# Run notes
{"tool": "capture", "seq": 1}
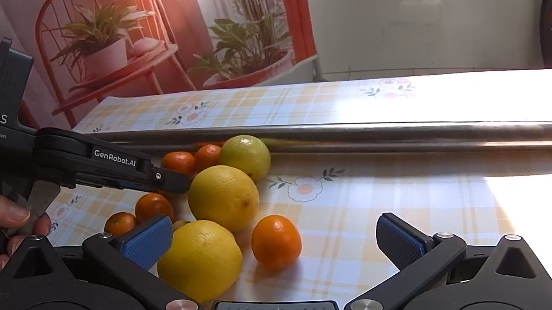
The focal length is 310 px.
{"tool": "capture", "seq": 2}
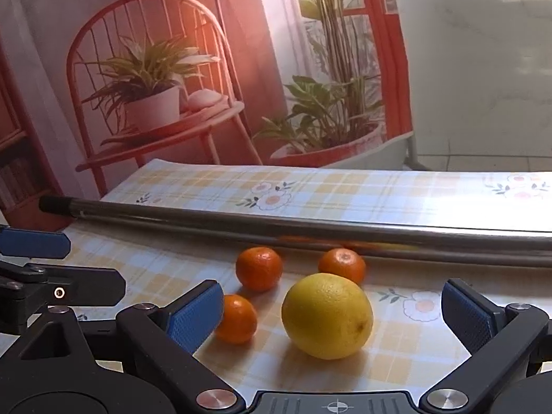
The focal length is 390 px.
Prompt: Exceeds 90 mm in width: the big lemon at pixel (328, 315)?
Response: no

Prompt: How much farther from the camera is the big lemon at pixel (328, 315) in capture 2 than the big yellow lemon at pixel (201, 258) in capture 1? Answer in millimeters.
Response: 36 mm

